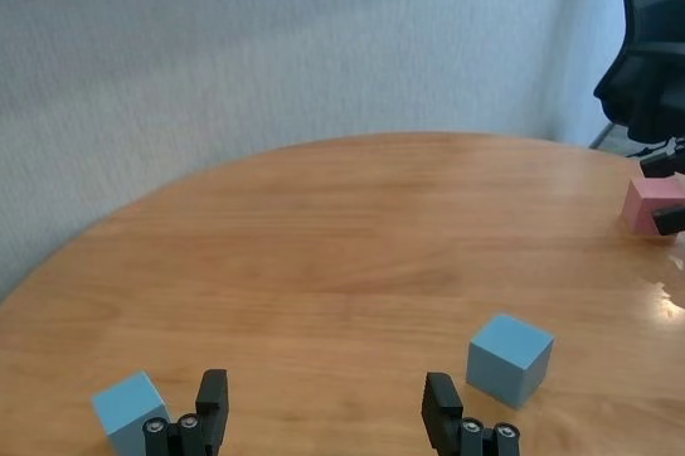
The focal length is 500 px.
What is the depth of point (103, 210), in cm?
50.1
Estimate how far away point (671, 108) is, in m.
1.376
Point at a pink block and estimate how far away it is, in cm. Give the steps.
Location: (649, 195)
Opposite edges: (628, 224), (674, 176)
Size in pixels = √((674 − 628)² + (224 − 176)²) = 66 px
True size ≈ 4.6 cm
Depth = focal length × true size ÷ size in pixels = 500 × 4.6 ÷ 66 = 34.8 cm
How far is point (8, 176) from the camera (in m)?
0.424
